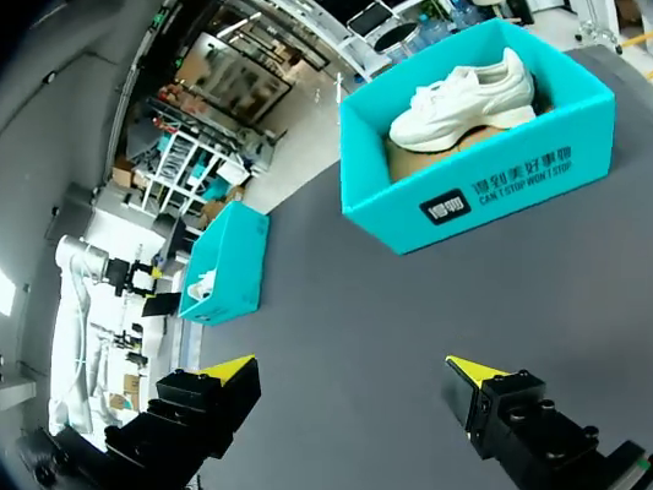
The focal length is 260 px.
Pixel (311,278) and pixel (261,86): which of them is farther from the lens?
pixel (261,86)
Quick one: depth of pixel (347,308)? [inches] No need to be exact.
17
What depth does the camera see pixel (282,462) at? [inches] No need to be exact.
16
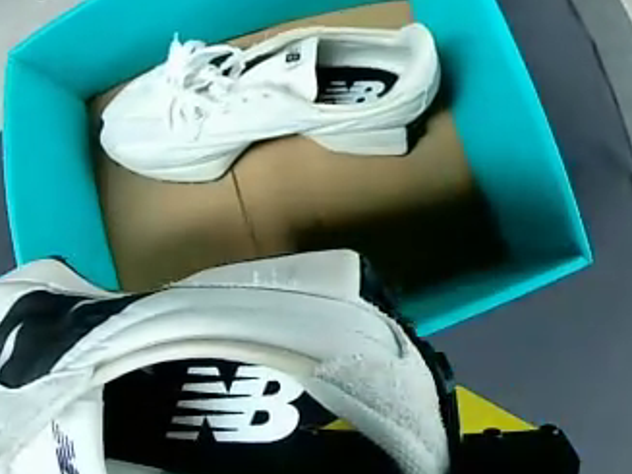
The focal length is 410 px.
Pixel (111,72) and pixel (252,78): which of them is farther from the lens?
pixel (111,72)
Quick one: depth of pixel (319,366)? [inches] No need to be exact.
3
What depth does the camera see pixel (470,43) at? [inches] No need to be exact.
11
